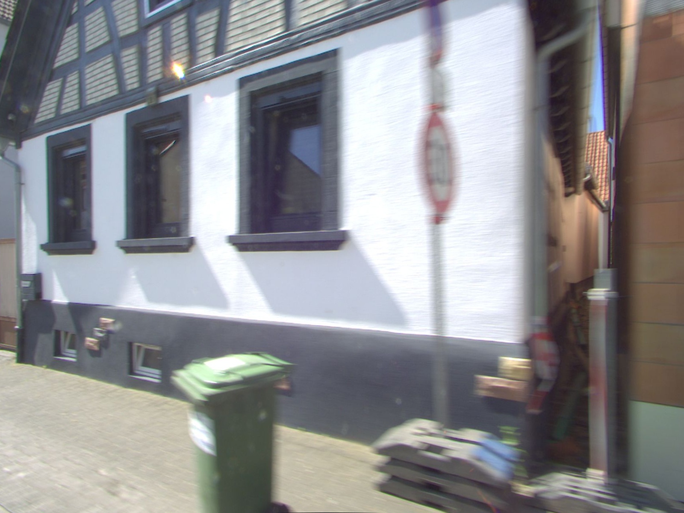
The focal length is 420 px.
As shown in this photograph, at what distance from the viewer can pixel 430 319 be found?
3078mm

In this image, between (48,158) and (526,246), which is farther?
(48,158)

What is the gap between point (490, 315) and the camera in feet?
9.49

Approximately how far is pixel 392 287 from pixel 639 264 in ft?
5.51

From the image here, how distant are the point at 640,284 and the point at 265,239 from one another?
2.84 metres

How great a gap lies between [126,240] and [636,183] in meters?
5.02

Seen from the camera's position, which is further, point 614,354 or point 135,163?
point 614,354

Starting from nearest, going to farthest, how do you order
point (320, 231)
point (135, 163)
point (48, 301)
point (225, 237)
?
point (320, 231), point (225, 237), point (135, 163), point (48, 301)

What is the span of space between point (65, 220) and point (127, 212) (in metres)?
1.61

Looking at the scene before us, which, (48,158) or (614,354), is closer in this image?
(48,158)

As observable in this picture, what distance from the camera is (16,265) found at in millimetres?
6816

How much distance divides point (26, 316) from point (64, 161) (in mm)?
2308

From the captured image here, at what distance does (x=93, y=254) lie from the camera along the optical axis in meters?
5.26

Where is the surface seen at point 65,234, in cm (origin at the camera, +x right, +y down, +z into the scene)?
(-387, -30, 573)

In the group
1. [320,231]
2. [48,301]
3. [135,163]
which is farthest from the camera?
[48,301]

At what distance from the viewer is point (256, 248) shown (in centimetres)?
386

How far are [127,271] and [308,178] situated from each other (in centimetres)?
259

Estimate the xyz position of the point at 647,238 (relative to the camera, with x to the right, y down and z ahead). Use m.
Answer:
(2.00, -0.11, 2.83)

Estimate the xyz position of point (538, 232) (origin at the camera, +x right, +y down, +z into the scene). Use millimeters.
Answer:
(1446, -172, 3163)

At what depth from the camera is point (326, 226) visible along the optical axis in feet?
11.7

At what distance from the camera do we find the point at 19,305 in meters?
5.97

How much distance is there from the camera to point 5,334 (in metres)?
6.96

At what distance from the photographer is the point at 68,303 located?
548 centimetres
